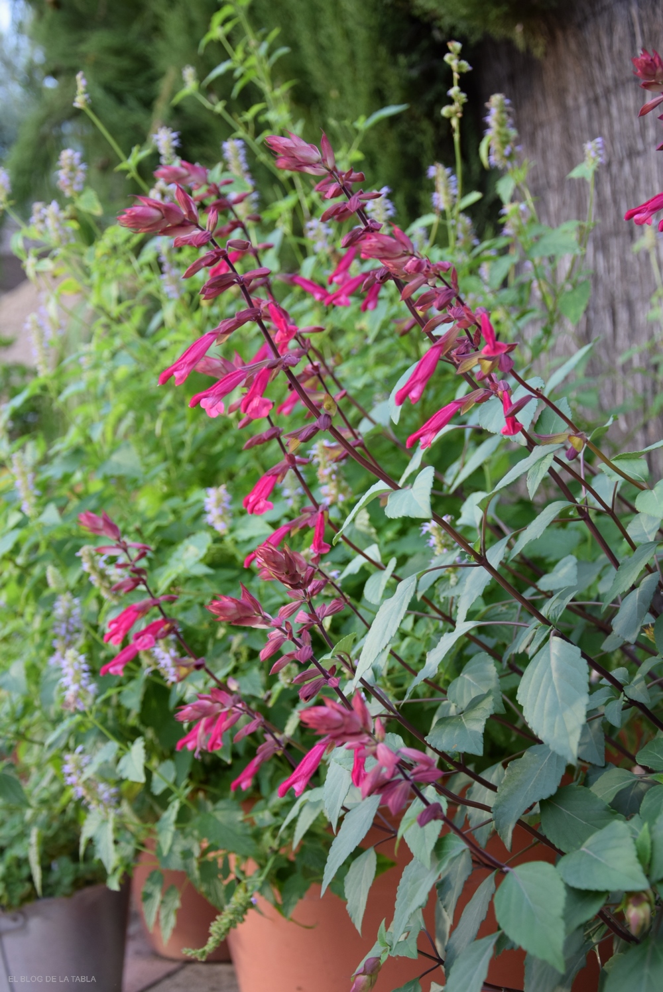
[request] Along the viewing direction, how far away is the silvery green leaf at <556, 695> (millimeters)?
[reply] 744
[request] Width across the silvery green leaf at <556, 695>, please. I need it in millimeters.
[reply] 45
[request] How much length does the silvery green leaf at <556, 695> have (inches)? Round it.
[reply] 3
